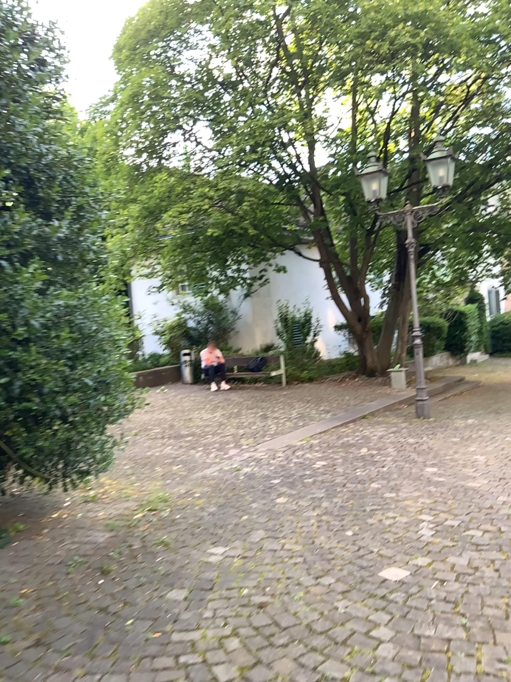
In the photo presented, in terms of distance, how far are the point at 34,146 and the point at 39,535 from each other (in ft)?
8.10

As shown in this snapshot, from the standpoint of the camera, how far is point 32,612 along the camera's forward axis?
2.74 metres

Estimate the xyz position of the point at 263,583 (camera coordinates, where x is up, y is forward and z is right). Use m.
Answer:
(-1.28, 2.92, 0.05)

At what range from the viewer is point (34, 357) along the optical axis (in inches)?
126

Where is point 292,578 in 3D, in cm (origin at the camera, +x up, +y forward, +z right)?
(-127, 297, 20)

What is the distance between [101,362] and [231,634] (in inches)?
73.3

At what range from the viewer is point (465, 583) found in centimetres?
280

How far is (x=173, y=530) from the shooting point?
382cm

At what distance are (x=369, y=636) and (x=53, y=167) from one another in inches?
117

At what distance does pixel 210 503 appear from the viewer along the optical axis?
14.5 feet

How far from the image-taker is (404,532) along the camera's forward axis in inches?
138

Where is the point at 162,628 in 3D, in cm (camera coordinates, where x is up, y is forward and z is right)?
(-130, 252, -41)

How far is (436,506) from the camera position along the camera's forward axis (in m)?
4.00

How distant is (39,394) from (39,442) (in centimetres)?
29

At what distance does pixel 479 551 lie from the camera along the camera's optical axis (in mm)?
3174

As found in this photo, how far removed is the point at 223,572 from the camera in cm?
309
